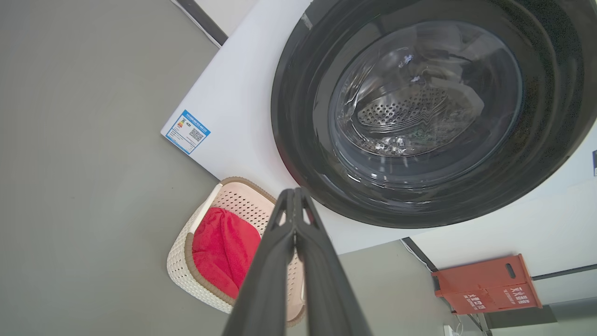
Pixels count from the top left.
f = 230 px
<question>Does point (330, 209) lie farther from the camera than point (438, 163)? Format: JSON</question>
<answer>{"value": true}</answer>
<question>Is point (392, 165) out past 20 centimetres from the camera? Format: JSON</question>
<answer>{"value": true}</answer>
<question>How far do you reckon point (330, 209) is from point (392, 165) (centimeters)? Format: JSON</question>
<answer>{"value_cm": 16.1}</answer>
